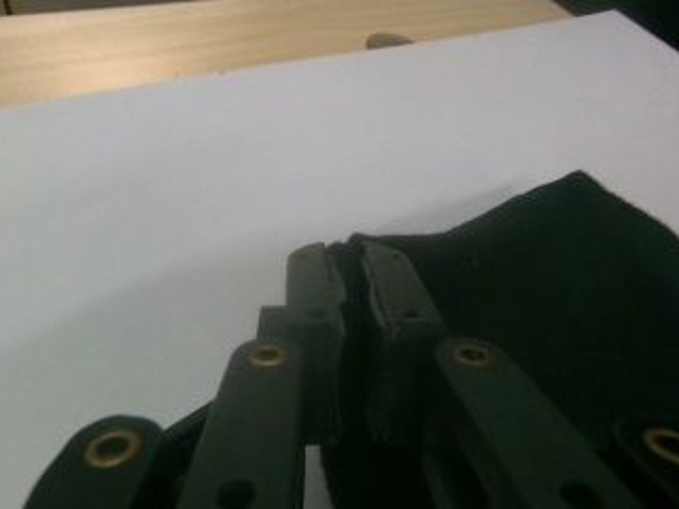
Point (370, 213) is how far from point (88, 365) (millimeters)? Best guess: 119 mm.
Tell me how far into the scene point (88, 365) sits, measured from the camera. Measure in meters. Close to 0.125 m.
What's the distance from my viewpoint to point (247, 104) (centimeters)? Somewhere near 21.3 cm.
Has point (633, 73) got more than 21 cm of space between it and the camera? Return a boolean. true
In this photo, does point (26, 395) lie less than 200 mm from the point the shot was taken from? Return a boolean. true
